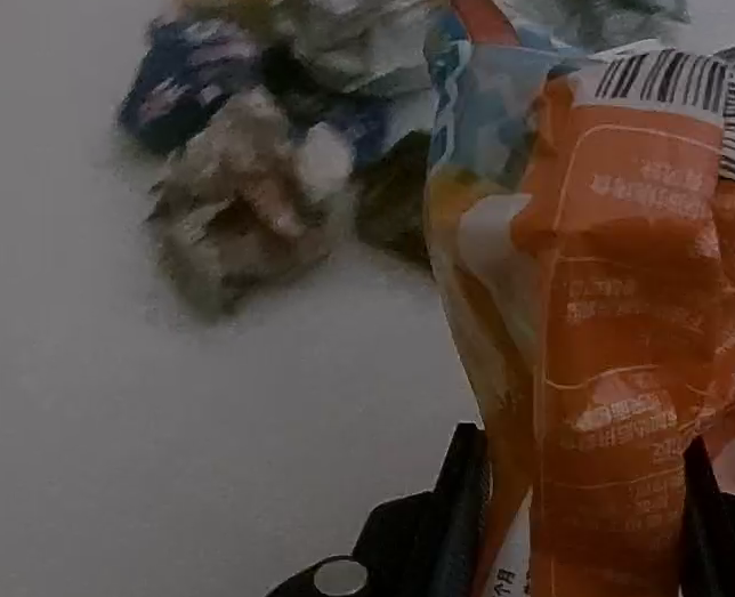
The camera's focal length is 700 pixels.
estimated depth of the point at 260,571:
240 mm
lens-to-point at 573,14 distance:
313 mm
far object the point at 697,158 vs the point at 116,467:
the point at 116,467
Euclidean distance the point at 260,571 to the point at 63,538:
82 mm
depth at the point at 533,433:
91 mm
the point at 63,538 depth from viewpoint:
246 mm
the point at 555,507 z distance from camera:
91 mm
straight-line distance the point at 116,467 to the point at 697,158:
239 mm
